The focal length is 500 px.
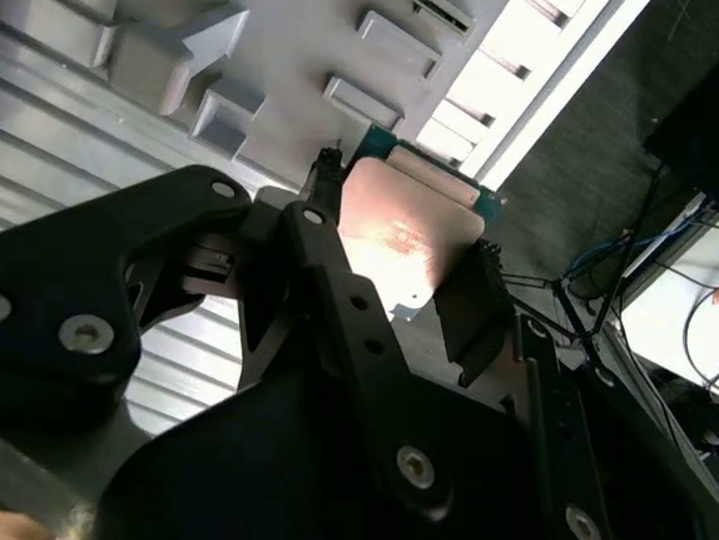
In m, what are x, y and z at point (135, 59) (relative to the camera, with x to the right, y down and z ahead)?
(-0.093, -0.088, 0.204)

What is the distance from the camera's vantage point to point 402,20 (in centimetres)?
31.8

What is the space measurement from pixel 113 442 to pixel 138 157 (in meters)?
0.37

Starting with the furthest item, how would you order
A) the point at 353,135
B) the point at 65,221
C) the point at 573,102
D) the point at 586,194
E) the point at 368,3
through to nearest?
the point at 586,194, the point at 573,102, the point at 353,135, the point at 368,3, the point at 65,221

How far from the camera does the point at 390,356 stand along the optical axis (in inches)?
3.09

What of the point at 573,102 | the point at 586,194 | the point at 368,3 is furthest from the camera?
the point at 586,194

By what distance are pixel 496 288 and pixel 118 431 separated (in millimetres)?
98

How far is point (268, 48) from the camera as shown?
1.083 ft

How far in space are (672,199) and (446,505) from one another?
1.48 metres

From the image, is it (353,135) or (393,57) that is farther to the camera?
(353,135)

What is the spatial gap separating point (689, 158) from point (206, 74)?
1108 millimetres

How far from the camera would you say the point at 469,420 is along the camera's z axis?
0.08 m

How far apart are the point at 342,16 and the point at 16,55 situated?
0.760ft

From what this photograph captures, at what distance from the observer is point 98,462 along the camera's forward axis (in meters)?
0.06

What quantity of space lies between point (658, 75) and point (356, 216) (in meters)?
1.28

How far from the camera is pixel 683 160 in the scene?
1081 mm

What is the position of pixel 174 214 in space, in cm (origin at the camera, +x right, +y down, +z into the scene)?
(-3.4, -1.0, 9.1)

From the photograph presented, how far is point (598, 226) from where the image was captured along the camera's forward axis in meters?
1.35

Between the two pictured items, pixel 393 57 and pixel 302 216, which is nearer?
pixel 302 216

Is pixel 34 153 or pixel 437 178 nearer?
pixel 437 178

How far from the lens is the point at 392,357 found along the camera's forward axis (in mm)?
79

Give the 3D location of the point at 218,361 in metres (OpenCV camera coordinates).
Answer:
(-0.141, 0.091, 0.501)

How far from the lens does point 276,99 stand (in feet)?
1.15
